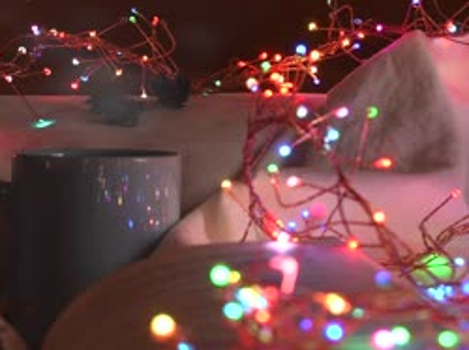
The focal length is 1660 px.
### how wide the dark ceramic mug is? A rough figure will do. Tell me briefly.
75 mm wide.

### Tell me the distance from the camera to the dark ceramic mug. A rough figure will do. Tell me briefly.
832 mm.

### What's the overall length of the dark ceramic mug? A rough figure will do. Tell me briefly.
Looks like 111 mm.

